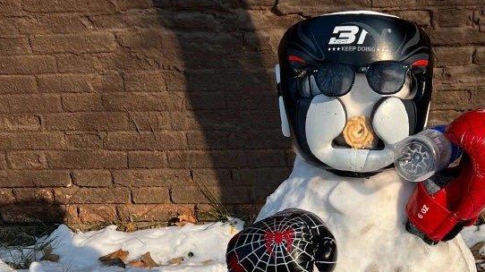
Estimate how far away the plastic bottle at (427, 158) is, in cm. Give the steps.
Opposite edges: (398, 173), (449, 140)
Actual span: about 15.0 cm
Span in pixels = sqrt((449 - 398)^2 + (173 - 140)^2) = 61 px
Focal length: about 910 px
Depth = focal length * actual span / span in pixels = 910 * 15.0 / 61 = 223.8 cm
